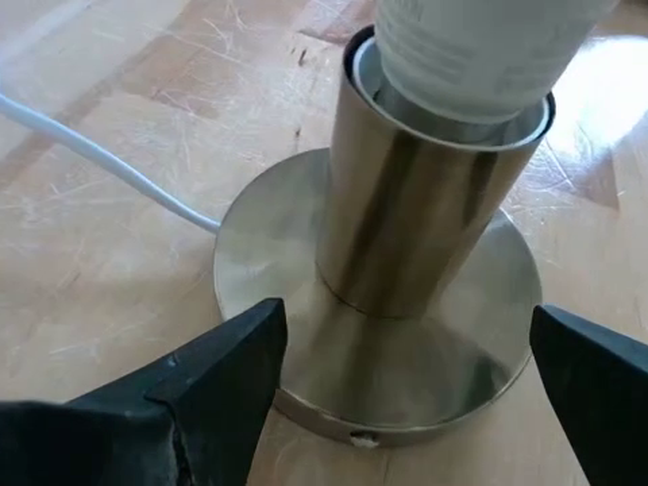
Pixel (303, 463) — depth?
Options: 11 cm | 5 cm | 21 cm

11 cm

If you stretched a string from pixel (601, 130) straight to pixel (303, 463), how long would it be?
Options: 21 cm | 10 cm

21 cm

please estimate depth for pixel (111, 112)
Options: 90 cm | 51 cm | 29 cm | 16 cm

16 cm

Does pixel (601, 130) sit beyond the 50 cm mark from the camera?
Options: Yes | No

No

